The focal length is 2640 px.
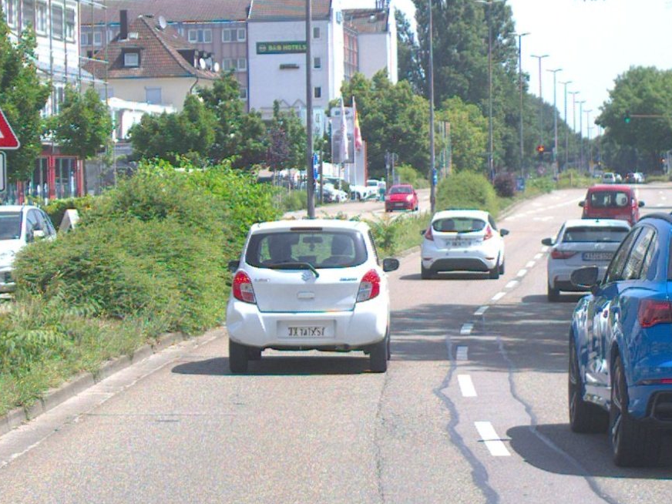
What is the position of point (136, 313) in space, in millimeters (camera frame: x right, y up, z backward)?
(-2348, -712, -30932)

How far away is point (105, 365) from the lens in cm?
2433

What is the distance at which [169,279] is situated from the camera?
3148cm

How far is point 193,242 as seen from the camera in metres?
33.5

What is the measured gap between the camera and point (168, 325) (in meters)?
30.4

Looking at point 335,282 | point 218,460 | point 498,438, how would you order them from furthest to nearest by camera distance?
1. point 335,282
2. point 498,438
3. point 218,460

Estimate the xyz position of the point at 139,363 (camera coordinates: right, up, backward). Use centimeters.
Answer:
(-197, -110, -2637)

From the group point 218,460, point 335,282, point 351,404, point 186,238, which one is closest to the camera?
point 218,460

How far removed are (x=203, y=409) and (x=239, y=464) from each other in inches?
192

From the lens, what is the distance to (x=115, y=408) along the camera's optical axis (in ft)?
71.0

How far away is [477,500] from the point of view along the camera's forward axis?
14.6 meters

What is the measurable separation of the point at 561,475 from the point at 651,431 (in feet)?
1.99

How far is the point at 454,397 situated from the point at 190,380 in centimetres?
332

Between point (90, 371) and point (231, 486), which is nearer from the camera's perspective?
point (231, 486)

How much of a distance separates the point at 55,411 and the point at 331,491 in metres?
5.75

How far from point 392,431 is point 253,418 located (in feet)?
5.18

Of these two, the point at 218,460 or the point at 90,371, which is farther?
the point at 90,371

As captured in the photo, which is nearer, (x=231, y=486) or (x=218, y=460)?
(x=231, y=486)

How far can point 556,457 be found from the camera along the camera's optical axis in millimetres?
17310

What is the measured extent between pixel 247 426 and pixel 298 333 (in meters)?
5.43

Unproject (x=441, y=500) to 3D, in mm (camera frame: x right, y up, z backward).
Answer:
(581, -1366, -14650)

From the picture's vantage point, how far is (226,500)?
1454cm

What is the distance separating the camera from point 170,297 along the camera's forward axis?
31129 millimetres
